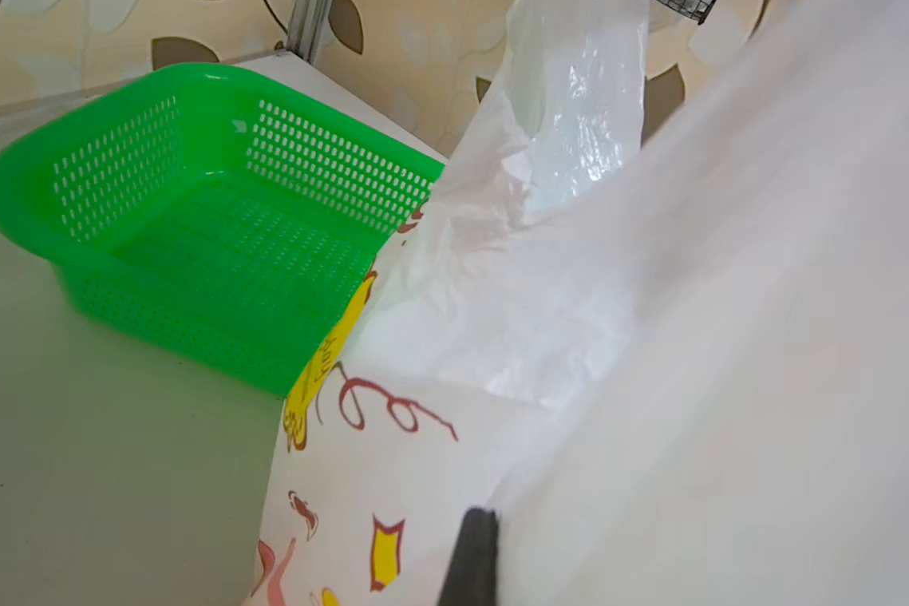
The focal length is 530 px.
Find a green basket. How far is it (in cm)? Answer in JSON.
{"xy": [212, 202], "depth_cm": 49.3}
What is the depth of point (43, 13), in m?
0.48
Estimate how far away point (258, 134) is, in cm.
51.4
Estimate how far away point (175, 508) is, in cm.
31.4
